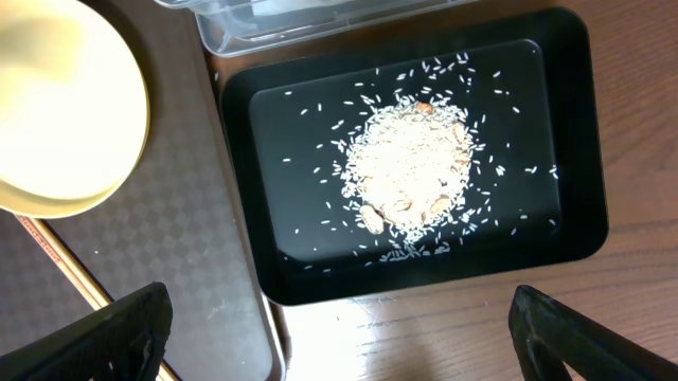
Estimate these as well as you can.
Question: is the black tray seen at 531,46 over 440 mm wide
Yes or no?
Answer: no

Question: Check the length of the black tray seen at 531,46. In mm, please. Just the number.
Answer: 278

